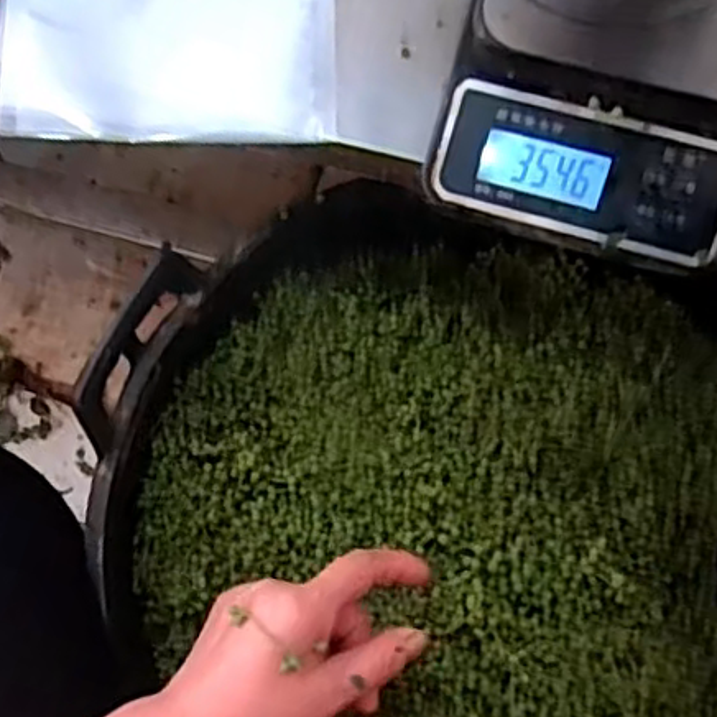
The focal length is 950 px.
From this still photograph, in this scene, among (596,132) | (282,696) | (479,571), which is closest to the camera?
(282,696)

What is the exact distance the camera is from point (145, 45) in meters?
0.517

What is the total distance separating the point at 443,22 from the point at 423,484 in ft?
0.842

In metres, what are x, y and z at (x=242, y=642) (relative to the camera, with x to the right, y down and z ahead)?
(-0.051, 0.125, 0.407)

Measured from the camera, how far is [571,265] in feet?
2.190

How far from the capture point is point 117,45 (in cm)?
51.3

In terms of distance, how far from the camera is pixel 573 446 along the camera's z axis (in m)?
0.605

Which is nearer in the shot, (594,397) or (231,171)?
(594,397)

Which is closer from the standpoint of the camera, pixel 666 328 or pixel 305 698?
pixel 305 698

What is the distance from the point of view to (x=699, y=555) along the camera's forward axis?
651mm

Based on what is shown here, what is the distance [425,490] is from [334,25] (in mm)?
264

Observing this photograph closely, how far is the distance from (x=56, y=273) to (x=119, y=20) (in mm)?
481

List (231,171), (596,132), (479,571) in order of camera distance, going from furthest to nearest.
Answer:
(231,171) > (479,571) > (596,132)

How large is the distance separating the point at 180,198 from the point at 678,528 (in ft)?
1.926

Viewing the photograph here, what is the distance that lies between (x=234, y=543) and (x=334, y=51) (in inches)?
10.98

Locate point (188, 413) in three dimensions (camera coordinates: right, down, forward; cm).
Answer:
(-10.9, 3.6, 59.7)

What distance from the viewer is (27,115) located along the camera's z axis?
0.491 m

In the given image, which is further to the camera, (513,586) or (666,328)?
(666,328)

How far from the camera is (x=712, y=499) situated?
0.653 m

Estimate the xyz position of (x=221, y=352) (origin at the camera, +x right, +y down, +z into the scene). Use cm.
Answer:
(-9.2, -0.3, 62.2)

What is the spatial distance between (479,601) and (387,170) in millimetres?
244

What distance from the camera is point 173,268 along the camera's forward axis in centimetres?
55.1

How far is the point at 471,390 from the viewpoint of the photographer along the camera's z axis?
59.6cm
